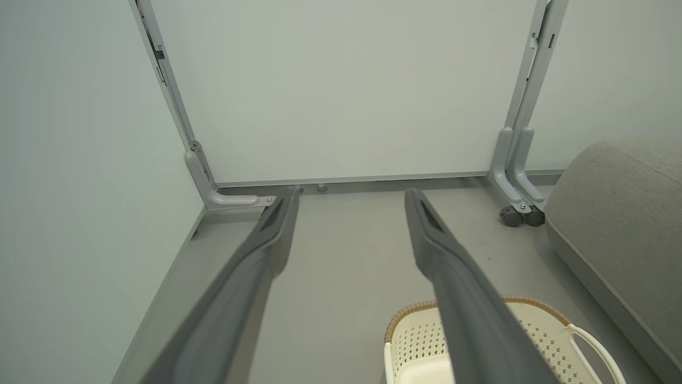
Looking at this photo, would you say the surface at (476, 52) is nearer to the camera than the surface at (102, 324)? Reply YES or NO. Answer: NO
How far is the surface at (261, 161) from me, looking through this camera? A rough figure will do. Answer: 853 millimetres
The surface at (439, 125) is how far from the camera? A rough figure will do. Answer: 796 millimetres
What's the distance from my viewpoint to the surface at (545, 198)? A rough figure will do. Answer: 811 millimetres
